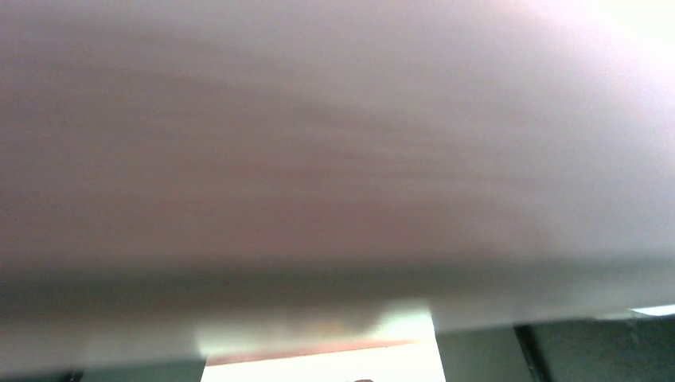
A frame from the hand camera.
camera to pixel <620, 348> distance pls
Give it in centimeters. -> I'd estimate 4.6cm.
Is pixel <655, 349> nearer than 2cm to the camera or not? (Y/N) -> N.
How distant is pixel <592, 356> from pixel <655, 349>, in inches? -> I'd say 0.4in.
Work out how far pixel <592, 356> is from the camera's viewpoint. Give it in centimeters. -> About 5.1cm from the camera.
